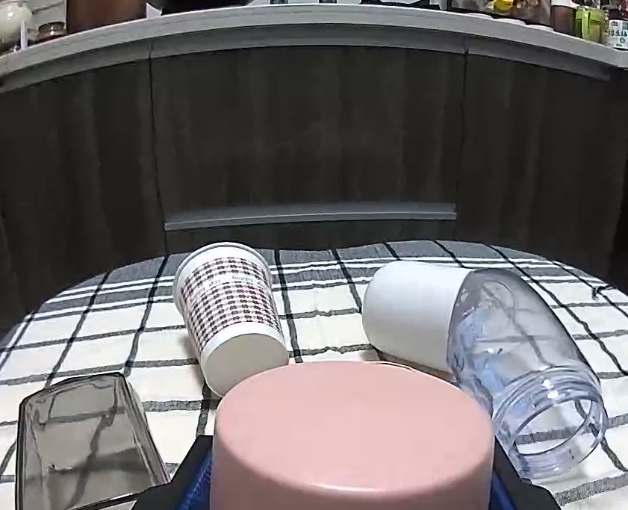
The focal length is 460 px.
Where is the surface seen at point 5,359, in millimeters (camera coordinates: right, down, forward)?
(-259, 75, 312)

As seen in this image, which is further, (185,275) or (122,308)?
(122,308)

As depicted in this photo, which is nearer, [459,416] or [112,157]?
[459,416]

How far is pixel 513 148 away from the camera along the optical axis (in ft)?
2.913

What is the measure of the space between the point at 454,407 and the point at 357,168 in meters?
0.826

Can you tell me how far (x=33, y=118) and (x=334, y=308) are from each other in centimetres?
80.4

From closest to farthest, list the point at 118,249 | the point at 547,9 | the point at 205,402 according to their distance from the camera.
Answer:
1. the point at 205,402
2. the point at 118,249
3. the point at 547,9

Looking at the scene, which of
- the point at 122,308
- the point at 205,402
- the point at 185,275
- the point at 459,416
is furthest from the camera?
the point at 122,308

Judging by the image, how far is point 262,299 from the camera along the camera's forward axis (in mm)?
285

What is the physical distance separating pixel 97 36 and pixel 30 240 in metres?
0.455

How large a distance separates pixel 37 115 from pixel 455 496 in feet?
3.273

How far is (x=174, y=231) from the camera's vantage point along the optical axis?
90.4 cm

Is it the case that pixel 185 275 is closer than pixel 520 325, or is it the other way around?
pixel 520 325

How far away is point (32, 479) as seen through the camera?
0.138 meters

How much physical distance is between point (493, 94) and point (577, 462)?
81.6 cm

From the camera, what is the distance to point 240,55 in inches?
31.48

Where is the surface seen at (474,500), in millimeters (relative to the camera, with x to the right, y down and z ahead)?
(30, 45, 72)

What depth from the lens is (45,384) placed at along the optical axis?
0.281 metres

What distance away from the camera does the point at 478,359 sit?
221mm

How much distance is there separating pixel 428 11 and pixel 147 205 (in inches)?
26.04

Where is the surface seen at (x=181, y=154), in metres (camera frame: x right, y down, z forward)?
(-0.258, -0.200, 0.857)

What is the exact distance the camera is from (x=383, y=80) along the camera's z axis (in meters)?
0.833

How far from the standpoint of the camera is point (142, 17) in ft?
4.049
